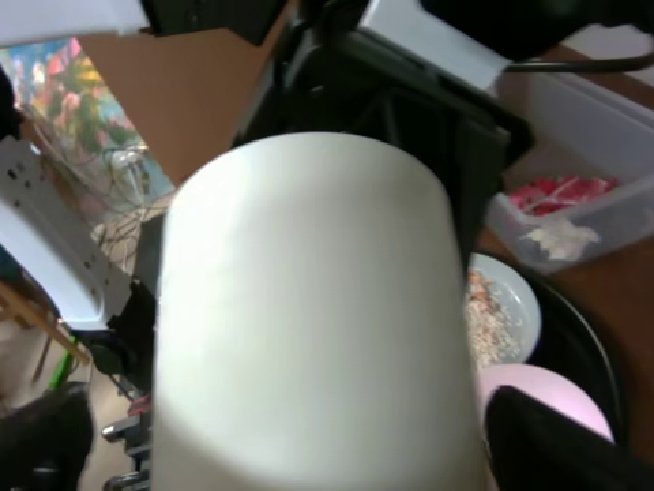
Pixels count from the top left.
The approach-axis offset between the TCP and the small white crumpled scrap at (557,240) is 13 inches.
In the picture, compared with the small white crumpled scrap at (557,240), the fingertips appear lower.
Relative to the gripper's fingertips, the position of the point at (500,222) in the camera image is higher.
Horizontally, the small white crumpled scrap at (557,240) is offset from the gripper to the right.
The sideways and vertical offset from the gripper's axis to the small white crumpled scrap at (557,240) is 11 inches right and 4 inches down.
